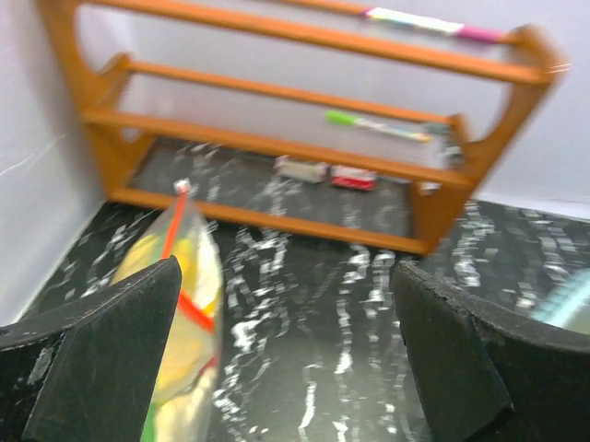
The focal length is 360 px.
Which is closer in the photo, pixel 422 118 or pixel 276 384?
pixel 276 384

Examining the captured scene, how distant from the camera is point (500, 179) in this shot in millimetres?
648

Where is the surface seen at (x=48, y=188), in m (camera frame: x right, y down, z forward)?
(-0.305, -0.045, 0.455)

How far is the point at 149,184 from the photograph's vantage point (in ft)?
1.886

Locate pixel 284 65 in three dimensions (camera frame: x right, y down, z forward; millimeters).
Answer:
(-6, -249, 568)

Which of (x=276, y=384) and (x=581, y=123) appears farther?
(x=581, y=123)

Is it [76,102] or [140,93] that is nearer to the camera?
[76,102]

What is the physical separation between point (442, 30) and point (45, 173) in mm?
488

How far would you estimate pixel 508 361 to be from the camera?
0.070 metres

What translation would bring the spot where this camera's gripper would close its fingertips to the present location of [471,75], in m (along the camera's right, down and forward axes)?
(0.172, -0.157, 0.183)

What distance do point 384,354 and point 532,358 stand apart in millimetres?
412

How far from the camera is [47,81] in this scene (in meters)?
0.411

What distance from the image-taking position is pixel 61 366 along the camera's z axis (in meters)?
0.074

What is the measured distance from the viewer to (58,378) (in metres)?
0.073

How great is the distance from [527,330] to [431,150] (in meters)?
0.432

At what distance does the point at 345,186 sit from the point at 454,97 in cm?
22.1

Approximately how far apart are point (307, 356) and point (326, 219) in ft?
0.734

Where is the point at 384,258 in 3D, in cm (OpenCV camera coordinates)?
(14.5, 5.2, 54.3)

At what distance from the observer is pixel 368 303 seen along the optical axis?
0.488 metres

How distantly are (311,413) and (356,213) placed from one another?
1.033 ft

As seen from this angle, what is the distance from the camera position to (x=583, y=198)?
65.2cm

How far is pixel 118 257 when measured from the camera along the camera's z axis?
0.484 meters

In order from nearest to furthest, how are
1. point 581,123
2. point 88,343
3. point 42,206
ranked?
point 88,343 < point 42,206 < point 581,123

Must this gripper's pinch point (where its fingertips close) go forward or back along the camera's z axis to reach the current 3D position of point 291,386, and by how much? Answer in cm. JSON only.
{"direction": "forward", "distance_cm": 25.7}

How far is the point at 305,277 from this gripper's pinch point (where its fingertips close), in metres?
0.358

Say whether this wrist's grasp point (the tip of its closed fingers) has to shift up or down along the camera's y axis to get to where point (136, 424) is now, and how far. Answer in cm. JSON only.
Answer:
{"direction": "down", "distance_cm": 4.3}

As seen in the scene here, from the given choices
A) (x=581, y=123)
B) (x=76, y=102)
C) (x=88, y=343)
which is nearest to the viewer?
(x=88, y=343)
